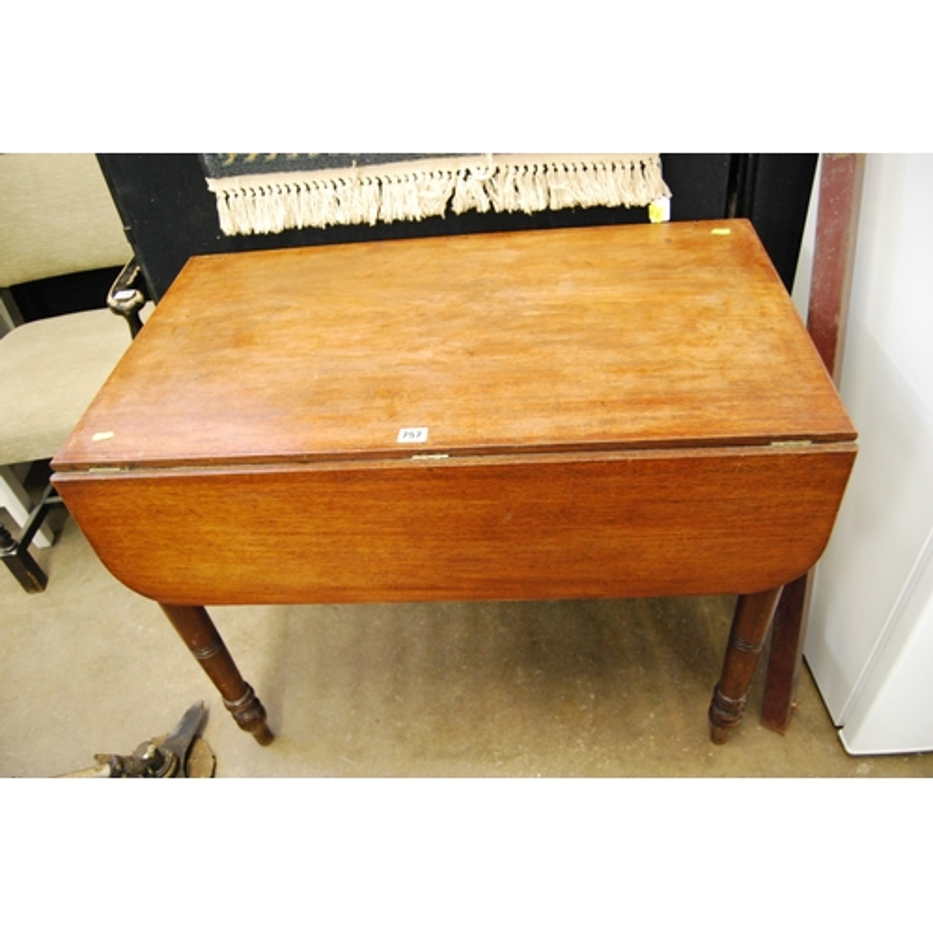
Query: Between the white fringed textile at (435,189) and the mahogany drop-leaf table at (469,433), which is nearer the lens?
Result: mahogany drop-leaf table
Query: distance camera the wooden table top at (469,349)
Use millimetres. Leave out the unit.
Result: 1428
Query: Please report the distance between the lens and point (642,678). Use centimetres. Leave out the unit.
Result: 180.5
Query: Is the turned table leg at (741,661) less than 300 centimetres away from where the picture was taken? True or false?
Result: true
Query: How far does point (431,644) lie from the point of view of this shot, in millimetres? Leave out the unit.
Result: 1898
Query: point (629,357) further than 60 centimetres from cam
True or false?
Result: true
